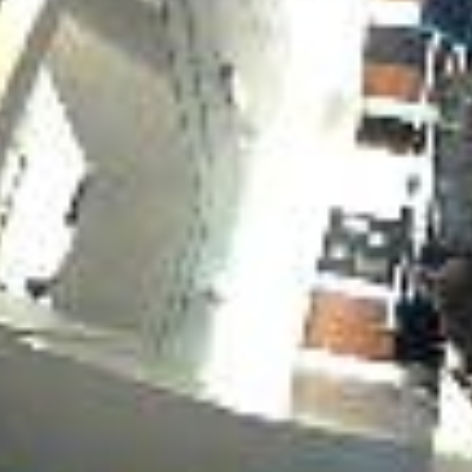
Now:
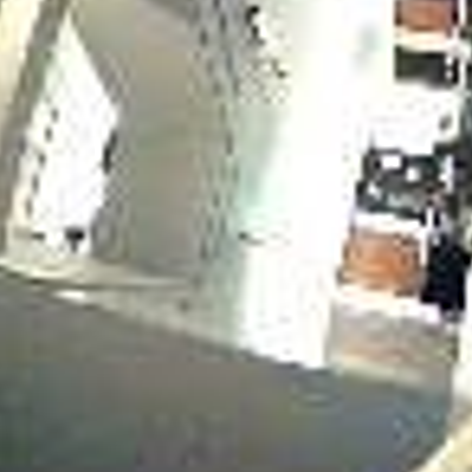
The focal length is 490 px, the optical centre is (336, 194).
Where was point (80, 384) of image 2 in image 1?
[41, 436]
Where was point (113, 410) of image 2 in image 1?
[74, 464]
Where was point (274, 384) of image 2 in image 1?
[239, 442]
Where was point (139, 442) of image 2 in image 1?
out of view
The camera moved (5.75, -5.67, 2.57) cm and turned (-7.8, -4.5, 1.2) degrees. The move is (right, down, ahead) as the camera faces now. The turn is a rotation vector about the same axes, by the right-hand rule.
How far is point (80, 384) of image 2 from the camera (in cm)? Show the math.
In image 1: (41, 436)
Lens distortion: too large to triangulate
Estimated depth ≈ 235.9 cm
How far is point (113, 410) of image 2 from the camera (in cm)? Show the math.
In image 1: (74, 464)
Lens distortion: too large to triangulate
Estimated depth ≈ 231.6 cm
